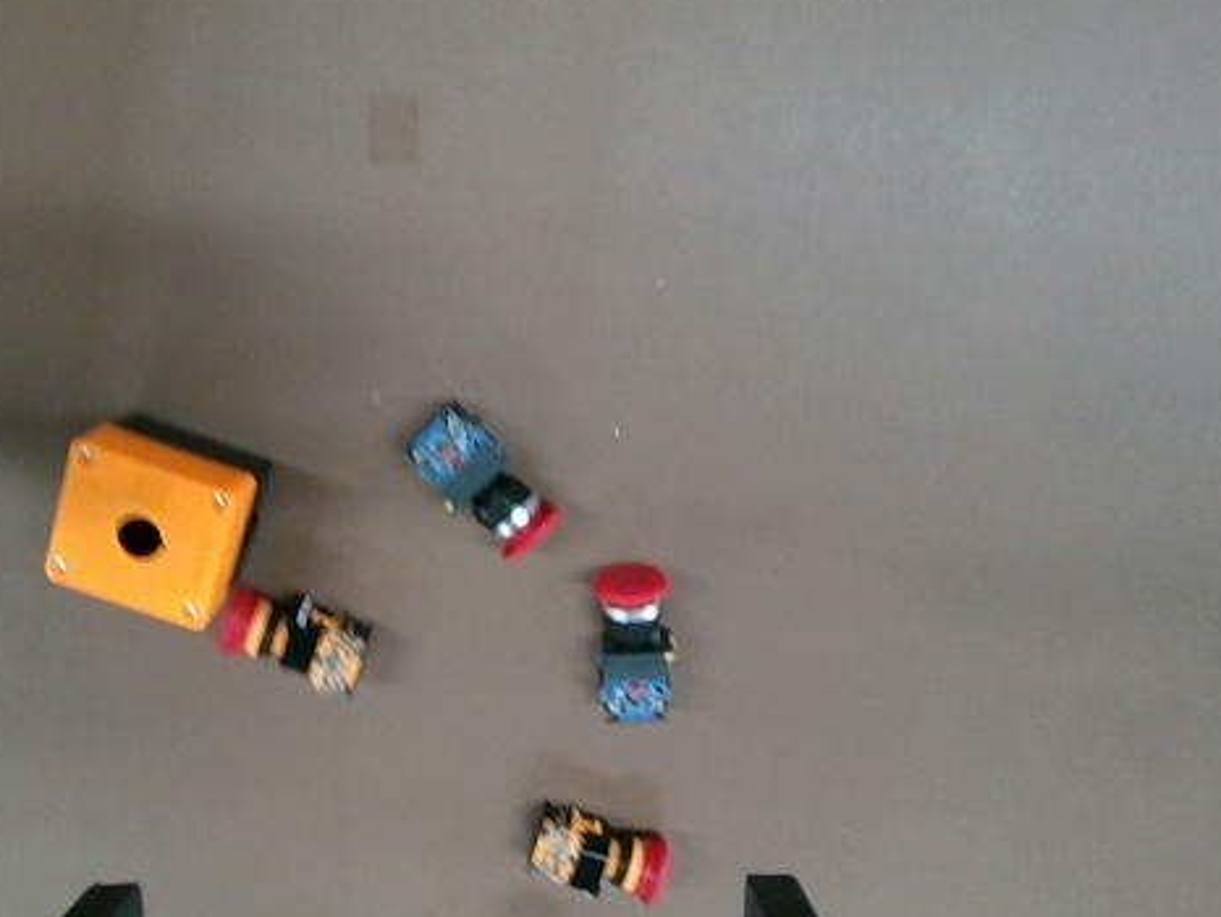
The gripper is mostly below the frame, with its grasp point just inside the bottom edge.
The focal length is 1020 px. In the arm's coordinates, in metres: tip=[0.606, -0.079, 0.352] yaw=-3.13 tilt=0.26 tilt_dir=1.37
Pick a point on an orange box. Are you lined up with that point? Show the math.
Orange box: pixel (153, 520)
Spot straight below the gripper: (530, 402)
Offset right in the image ≈ -0.170 m
Offset up in the image ≈ -0.038 m
Image right, in the arm's axes = (cos(yaw), sin(yaw)) = (cos(-3.13), sin(-3.13)) = (-1.000, -0.012)
Image up, in the arm's axes = (-sin(yaw), cos(yaw)) = (0.012, -1.000)
Move = offset right × image right + offset up × image up = -0.170 × (-1.000, -0.012) + (-0.038) × (0.012, -1.000) = (0.170, 0.040) m
Target = tip + move = (0.606, -0.079) + (0.170, 0.040) = (0.776, -0.039) m
Distance to move = √(0.170² + 0.040²) = 0.175 m
Lined up (within 0.02 m)? 0.175 ≥ 0.02, so no
